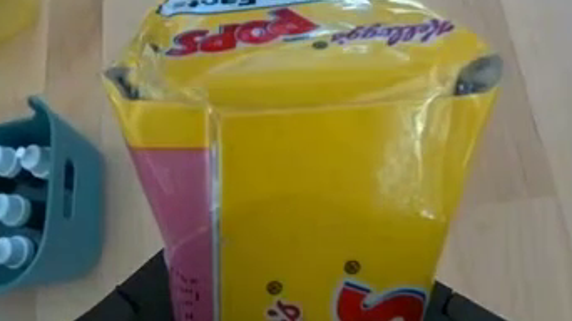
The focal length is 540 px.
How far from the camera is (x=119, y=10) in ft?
1.165

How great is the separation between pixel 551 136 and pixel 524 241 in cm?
4.9

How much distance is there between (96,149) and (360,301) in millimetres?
281

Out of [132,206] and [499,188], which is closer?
[499,188]

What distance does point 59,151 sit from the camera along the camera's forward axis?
270 mm

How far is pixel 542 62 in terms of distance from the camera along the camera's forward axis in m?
0.265

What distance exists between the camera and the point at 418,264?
0.060 metres

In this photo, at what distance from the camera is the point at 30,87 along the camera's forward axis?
0.361 m

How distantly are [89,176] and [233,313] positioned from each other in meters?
0.260

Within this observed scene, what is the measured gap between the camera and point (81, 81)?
0.348m

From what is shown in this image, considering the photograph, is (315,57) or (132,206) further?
(132,206)

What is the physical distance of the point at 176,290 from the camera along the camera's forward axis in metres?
0.060

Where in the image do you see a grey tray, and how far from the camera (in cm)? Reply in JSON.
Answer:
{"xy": [67, 208], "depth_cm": 27.5}

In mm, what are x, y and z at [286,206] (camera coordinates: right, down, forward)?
(0, 5, 56)

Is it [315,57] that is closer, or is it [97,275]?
[315,57]

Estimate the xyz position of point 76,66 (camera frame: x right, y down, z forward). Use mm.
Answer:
(-143, -64, 353)

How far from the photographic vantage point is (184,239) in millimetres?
58

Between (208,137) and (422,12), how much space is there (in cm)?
2.9
